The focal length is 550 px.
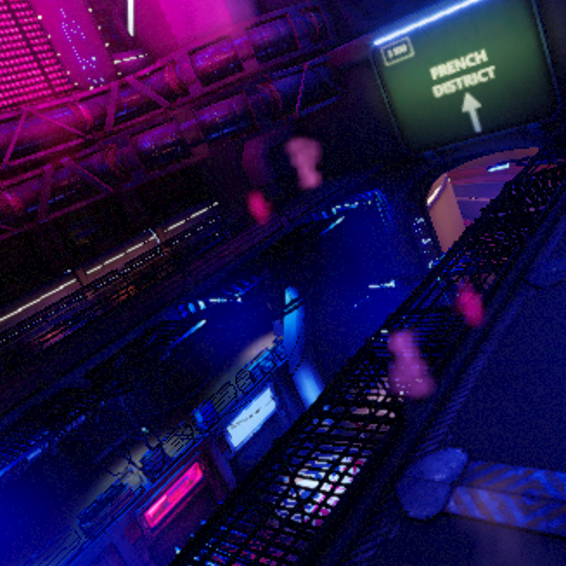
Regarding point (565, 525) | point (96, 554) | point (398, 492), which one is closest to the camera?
point (565, 525)

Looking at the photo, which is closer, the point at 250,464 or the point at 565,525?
the point at 565,525

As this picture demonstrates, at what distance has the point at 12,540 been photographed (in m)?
27.1

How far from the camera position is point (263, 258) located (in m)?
20.0

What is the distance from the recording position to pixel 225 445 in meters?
28.3

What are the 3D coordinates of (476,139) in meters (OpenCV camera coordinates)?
(8.66, -6.42, 23.39)

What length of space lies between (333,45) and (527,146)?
1274cm

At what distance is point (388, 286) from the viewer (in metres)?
12.0

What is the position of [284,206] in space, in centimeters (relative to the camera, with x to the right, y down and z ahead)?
(21, -388, 2765)

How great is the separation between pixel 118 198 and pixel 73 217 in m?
2.60

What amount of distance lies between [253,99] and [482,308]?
55.5 feet

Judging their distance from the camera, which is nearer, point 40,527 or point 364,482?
point 364,482

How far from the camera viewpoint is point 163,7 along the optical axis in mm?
30143

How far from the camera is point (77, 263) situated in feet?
98.6

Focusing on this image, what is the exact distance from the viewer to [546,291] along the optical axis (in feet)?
29.1

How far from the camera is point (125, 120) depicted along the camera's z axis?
1182 inches

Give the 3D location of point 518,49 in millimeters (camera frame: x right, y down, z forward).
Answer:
(9424, -9369, 20608)

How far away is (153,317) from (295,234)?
718cm

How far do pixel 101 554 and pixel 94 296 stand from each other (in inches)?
467

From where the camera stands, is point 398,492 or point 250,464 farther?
point 250,464

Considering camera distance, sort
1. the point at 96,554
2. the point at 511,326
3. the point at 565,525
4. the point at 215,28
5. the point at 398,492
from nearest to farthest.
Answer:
1. the point at 565,525
2. the point at 398,492
3. the point at 511,326
4. the point at 96,554
5. the point at 215,28

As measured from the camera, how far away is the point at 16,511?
91.0 feet

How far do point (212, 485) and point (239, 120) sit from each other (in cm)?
1716
